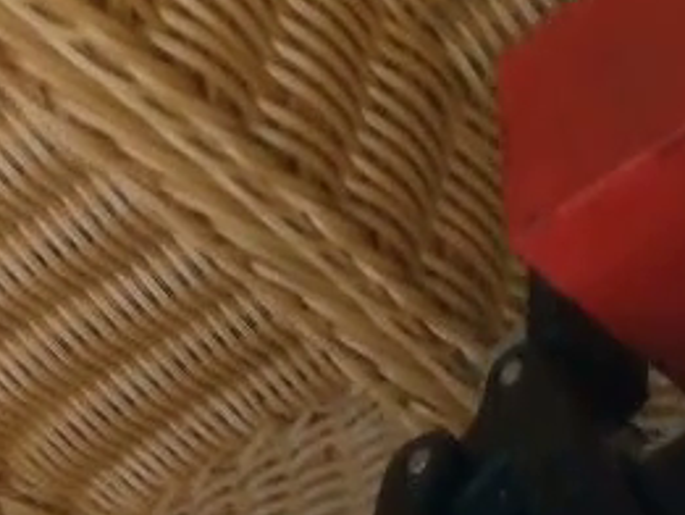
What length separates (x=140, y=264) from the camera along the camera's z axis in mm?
418

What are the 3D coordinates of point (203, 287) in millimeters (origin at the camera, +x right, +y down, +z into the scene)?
(-35, 8, 418)

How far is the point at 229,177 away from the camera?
32.1cm

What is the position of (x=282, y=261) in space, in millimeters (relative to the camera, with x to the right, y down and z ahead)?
(-12, 1, 335)

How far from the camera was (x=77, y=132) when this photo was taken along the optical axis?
1.055 ft

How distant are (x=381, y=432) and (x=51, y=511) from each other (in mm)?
116

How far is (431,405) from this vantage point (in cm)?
35.4

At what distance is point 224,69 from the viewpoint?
31.9cm

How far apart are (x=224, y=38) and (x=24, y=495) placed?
0.691ft

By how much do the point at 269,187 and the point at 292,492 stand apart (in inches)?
5.75

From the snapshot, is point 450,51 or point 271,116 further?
point 450,51

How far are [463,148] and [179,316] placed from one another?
0.109m

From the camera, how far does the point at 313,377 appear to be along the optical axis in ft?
1.422

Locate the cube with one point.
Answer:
[675,169]

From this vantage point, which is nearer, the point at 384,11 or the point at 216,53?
the point at 216,53

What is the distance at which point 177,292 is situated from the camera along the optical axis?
42.1 cm

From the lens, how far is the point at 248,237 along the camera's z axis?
1.088 feet
